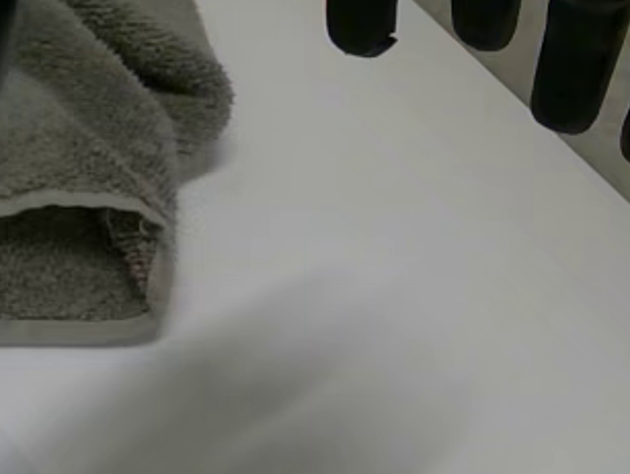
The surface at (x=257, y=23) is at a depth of 0.55 meters.
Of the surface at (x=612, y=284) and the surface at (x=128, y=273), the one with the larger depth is the surface at (x=612, y=284).
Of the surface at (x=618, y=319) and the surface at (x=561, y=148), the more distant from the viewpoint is the surface at (x=561, y=148).
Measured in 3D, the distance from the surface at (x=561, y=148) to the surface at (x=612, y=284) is 0.14 meters.
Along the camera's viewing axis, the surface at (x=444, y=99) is 0.60 meters out.
